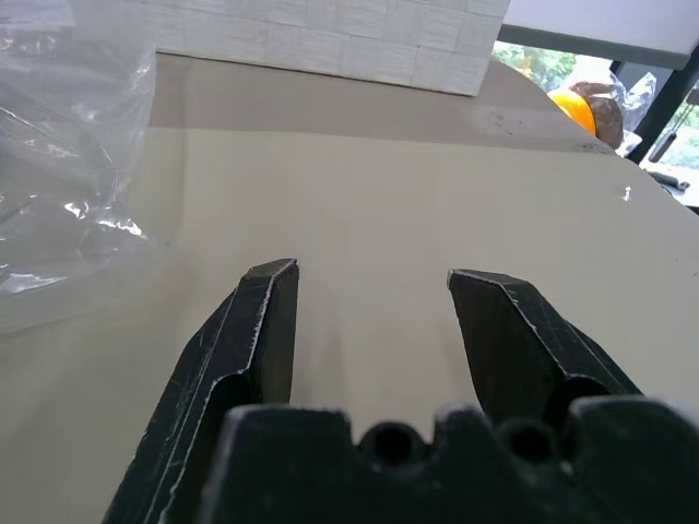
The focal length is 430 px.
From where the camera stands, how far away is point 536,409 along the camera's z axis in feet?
0.222

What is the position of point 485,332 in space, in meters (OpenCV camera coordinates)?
(0.029, 0.014, 0.088)

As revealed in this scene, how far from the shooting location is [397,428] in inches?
2.20

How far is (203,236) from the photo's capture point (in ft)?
0.509

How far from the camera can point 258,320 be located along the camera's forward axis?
70 millimetres

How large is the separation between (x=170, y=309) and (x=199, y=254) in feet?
0.088

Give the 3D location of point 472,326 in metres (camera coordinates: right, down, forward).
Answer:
(0.029, 0.015, 0.097)

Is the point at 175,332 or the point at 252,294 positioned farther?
the point at 175,332

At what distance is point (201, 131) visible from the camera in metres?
0.212

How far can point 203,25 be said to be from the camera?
0.269 meters

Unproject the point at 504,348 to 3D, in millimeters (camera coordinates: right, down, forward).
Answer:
(29, 16, 78)

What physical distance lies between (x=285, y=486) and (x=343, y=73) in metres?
0.297

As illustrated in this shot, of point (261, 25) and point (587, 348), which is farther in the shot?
point (261, 25)

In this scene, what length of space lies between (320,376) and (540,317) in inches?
2.47

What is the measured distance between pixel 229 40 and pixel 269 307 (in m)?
0.260

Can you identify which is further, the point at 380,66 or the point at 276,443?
the point at 380,66

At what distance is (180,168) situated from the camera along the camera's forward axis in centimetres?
18.5

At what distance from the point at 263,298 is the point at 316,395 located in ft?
0.151

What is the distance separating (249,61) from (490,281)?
0.868ft

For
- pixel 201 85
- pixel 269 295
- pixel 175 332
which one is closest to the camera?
pixel 269 295

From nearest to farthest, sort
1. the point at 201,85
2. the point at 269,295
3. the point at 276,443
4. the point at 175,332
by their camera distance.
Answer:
the point at 276,443 → the point at 269,295 → the point at 175,332 → the point at 201,85

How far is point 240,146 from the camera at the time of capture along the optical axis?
0.688 feet

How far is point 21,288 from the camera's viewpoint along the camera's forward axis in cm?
11.7
